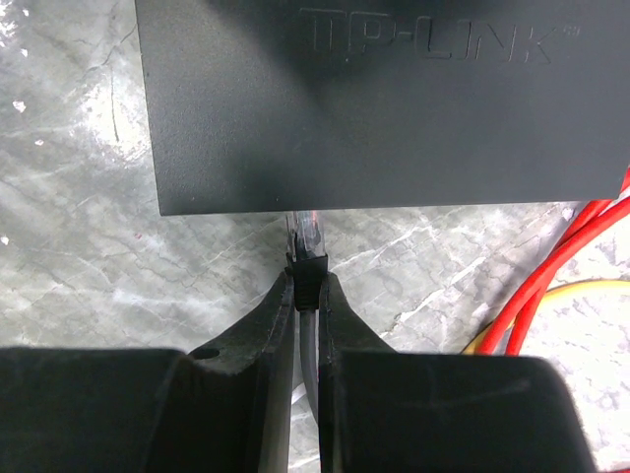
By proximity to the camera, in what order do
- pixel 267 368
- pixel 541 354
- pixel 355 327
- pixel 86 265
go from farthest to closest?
pixel 541 354 > pixel 86 265 > pixel 355 327 > pixel 267 368

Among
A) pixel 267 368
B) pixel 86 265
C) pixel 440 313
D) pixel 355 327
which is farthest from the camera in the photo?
pixel 440 313

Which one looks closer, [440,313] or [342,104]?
[342,104]

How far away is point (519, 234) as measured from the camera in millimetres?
168

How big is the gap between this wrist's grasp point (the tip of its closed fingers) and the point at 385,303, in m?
0.038

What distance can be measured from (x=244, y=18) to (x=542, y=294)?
156mm

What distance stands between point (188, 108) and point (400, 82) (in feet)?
0.191

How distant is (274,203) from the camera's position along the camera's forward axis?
0.377 ft

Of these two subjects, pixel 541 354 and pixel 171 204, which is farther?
pixel 541 354

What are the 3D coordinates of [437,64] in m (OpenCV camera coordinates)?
(0.032, -0.047, 0.108)

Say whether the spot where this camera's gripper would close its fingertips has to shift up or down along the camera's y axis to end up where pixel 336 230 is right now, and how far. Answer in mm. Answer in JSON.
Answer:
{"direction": "up", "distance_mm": 20}

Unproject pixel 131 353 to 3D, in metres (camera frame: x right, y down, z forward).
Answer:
(-0.017, 0.010, 0.034)

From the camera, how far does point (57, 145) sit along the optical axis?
0.397 ft

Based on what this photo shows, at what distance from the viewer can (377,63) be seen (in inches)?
4.16

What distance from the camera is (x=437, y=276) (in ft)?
0.546

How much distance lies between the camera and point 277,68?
0.334 feet

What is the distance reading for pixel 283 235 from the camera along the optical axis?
0.480 ft

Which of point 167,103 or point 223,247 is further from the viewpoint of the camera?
point 223,247

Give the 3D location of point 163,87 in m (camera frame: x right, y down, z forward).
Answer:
(-0.041, -0.038, 0.100)

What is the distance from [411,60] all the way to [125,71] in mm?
86

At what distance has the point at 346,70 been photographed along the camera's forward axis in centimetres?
10.5

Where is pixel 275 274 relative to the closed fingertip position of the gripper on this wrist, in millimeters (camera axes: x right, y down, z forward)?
(-13, -3, 2)

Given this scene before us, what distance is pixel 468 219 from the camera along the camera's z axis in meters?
0.160

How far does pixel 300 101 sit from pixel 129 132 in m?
0.059

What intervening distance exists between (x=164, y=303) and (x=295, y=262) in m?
0.055

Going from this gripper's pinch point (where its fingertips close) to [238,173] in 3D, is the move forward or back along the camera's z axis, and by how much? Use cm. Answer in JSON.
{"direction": "back", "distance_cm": 3.9}

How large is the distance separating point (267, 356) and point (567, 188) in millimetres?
120
